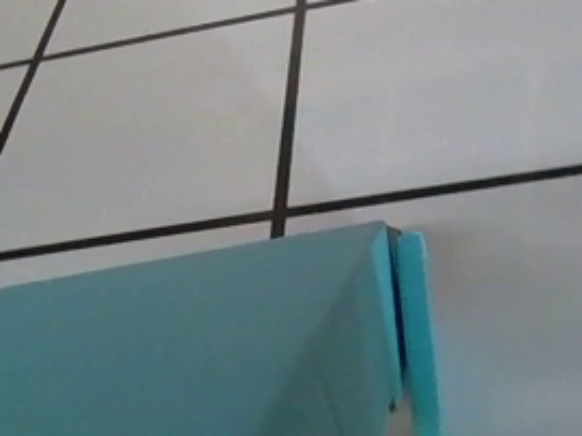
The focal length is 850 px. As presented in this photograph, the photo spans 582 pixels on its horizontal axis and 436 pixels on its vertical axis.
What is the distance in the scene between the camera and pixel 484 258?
19.8 centimetres

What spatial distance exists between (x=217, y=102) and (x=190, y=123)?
11 mm

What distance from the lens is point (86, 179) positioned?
0.862 feet

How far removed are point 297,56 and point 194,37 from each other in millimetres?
45

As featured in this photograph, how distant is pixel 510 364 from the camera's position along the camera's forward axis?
0.176m

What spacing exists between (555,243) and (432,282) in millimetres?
30

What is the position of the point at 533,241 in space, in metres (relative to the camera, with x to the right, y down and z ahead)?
(0.057, 0.006, 0.198)

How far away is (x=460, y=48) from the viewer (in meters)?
0.259

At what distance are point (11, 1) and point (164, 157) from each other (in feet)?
0.475

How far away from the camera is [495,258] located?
7.77 inches

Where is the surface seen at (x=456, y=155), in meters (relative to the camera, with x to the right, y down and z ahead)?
(0.044, -0.016, 0.226)

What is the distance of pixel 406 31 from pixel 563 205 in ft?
0.307

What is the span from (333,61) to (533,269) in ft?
0.358

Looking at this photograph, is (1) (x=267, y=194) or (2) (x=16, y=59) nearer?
(1) (x=267, y=194)

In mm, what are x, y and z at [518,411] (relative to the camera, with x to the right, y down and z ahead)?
(46, 39, 167)

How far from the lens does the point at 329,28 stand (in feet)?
0.938

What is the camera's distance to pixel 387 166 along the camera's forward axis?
23.0 centimetres

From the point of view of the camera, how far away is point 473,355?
0.180 metres

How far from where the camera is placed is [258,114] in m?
0.263
